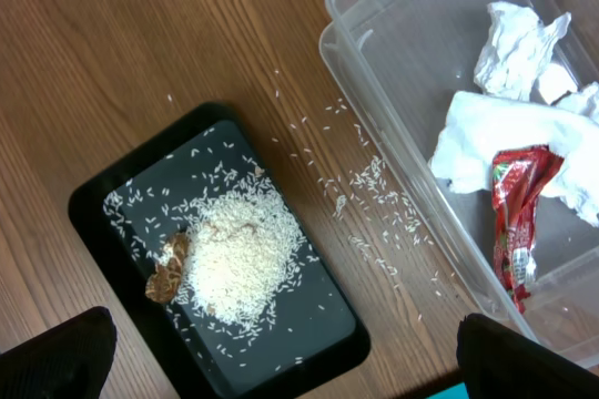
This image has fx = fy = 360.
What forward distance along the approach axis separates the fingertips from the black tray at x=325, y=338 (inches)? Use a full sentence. Only counting the approach direction, the black tray at x=325, y=338 is forward of the fingertip plane by 7.6 in.
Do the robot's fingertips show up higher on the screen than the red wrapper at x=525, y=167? No.
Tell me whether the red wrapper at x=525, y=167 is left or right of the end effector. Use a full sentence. Relative to my fingers, the red wrapper at x=525, y=167 is on my right.
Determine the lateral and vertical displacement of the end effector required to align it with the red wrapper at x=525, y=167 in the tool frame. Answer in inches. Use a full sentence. The alignment correction needed for the red wrapper at x=525, y=167 in the gripper frame is 7.7 in right and 1.3 in down.
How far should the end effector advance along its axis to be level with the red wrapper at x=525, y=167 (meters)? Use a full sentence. The approach depth from the fingertips to the red wrapper at x=525, y=167 is about 0.207 m.
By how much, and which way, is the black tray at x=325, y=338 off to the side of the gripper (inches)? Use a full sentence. Measured left/right from the fingertips, the black tray at x=325, y=338 sits 1.4 in right.
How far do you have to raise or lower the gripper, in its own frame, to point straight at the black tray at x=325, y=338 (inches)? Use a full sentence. The up/down offset of the black tray at x=325, y=338 from the tool axis, in the gripper's own frame, is 8.3 in down.
